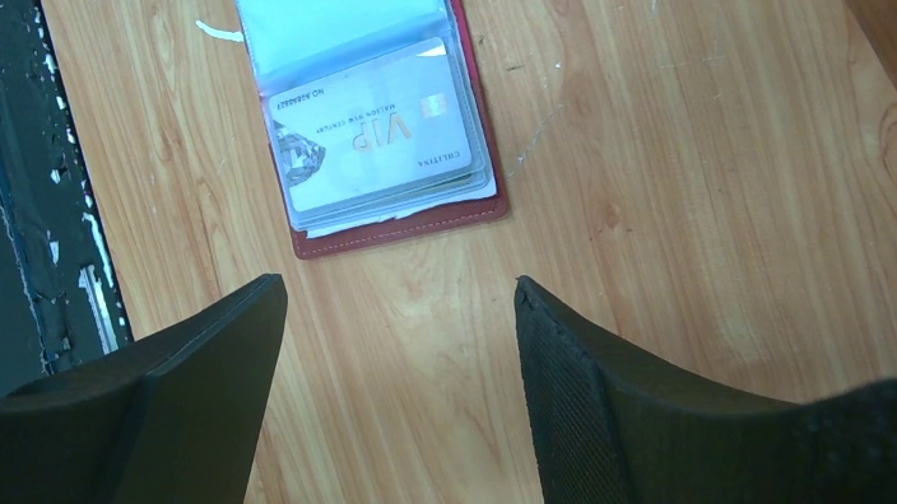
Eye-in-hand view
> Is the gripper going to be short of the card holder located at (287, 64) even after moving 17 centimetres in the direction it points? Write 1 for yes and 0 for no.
0
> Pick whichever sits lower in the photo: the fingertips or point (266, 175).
the fingertips
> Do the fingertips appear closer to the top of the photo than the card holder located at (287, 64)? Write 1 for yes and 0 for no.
0
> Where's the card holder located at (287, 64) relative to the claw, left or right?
left
